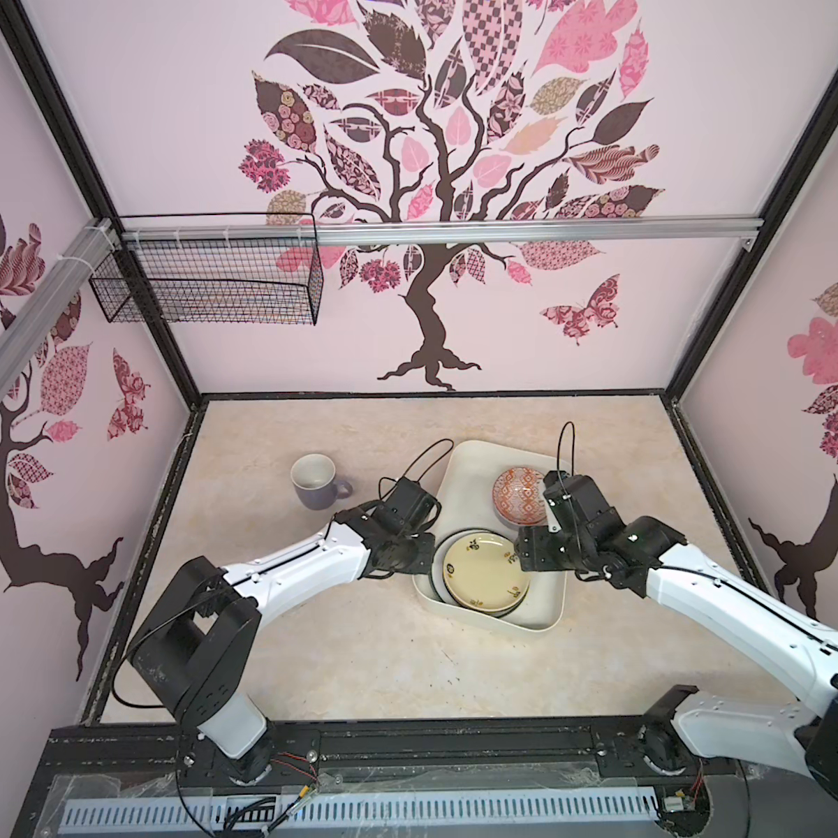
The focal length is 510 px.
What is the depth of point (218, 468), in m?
1.102
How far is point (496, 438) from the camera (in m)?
1.152
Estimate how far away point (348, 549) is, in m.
0.589
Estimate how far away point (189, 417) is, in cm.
125.1
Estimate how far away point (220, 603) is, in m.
0.490
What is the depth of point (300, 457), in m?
1.010
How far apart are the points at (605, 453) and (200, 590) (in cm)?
90.5
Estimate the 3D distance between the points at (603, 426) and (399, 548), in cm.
70.4
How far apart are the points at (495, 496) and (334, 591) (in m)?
0.348
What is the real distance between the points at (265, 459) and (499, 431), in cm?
53.1
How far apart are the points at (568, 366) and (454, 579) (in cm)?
62.4
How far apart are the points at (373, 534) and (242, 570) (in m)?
0.179
